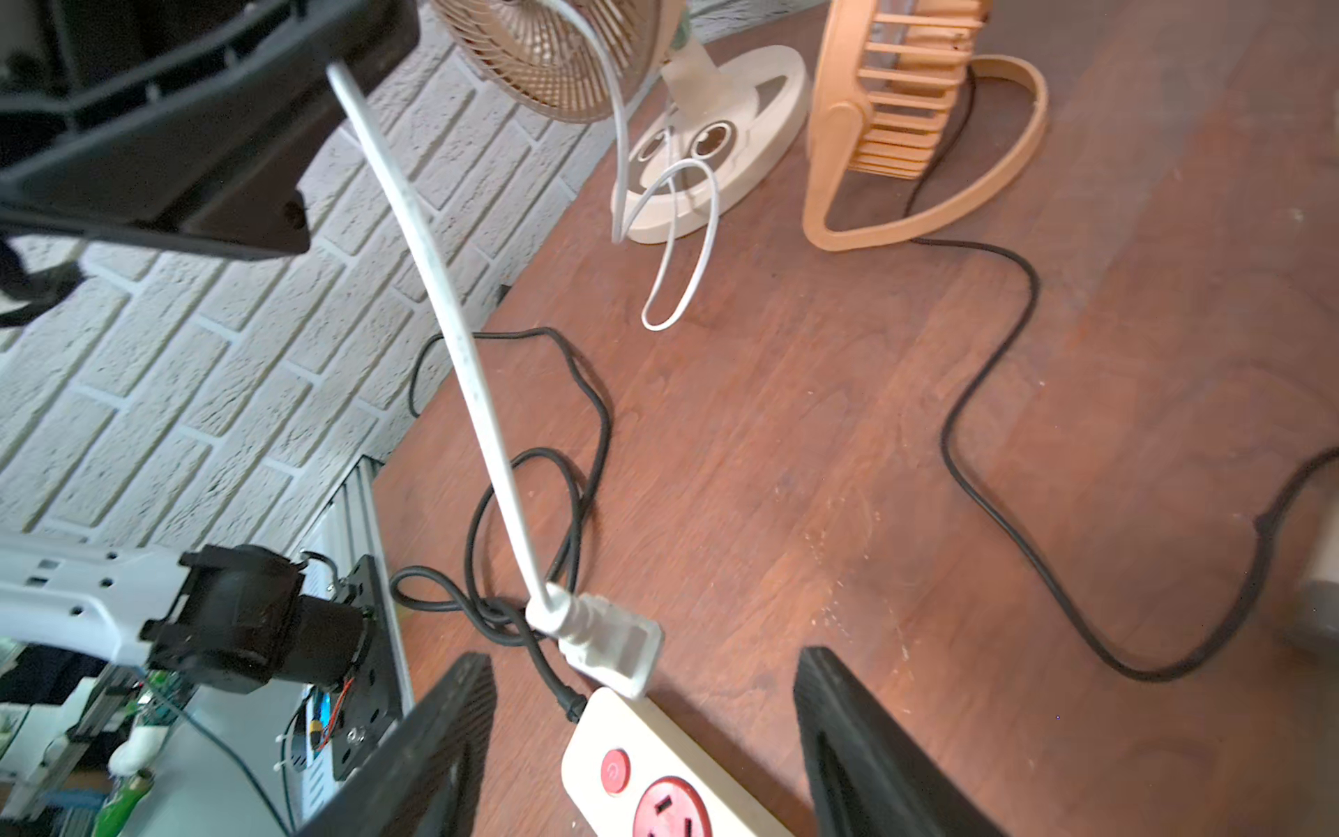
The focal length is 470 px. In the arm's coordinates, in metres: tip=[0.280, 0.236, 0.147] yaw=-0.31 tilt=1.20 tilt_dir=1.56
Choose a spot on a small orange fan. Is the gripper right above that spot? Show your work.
Small orange fan: at (895, 56)
Where the gripper would land: (864, 733)
Offset right in the image ≈ 0.104 m
Offset up in the image ≈ 0.245 m
Image right, in the arm's axes = (cos(yaw), sin(yaw)) = (cos(-0.31), sin(-0.31)) = (0.952, -0.305)
Image up, in the arm's axes = (-sin(yaw), cos(yaw)) = (0.305, 0.952)
Move = offset right × image right + offset up × image up = 0.104 × (0.952, -0.305) + 0.245 × (0.305, 0.952) = (0.174, 0.202) m
Target = tip + move = (0.280, 0.236) + (0.174, 0.202) = (0.454, 0.438) m
Length of the move = √(0.174² + 0.202²) = 0.267 m
Lined up (within 0.02 m)? 0.267 ≥ 0.02, so no
